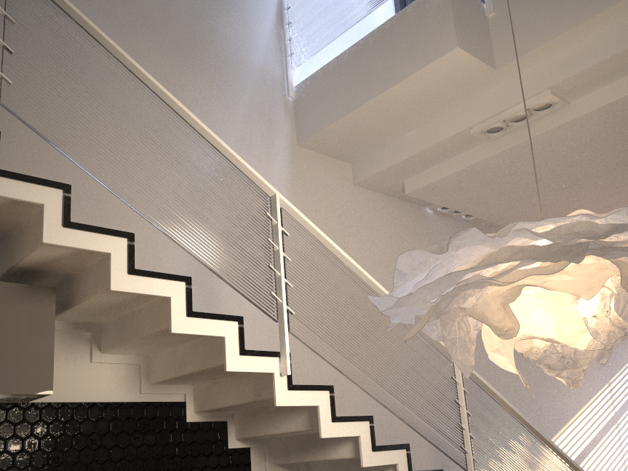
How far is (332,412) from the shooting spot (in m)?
3.44

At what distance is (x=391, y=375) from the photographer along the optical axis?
377 cm

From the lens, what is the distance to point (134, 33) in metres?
4.48

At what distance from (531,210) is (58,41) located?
14.9 feet

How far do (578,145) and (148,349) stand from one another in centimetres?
345

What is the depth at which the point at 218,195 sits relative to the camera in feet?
10.9

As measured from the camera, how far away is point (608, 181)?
559cm

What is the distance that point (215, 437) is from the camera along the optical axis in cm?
392

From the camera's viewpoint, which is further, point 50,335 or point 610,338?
point 50,335

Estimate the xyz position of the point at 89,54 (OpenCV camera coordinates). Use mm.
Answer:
(-1032, -827, 3058)

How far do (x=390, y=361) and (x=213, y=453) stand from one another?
48.2 inches

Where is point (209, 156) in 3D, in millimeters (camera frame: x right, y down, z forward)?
(-536, -403, 3349)

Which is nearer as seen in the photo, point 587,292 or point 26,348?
point 587,292

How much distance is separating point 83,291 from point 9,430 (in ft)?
2.61

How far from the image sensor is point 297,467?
4254mm

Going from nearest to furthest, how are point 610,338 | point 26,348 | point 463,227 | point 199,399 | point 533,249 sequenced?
1. point 533,249
2. point 610,338
3. point 26,348
4. point 199,399
5. point 463,227

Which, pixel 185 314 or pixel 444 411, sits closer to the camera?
pixel 185 314

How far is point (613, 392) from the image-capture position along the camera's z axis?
7.76m

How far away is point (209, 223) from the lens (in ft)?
10.6

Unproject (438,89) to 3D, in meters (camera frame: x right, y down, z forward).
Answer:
(0.87, -1.02, 4.60)

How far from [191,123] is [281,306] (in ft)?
3.44

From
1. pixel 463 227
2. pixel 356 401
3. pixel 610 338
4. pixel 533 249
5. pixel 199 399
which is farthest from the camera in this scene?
pixel 463 227

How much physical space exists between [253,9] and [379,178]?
1704 millimetres
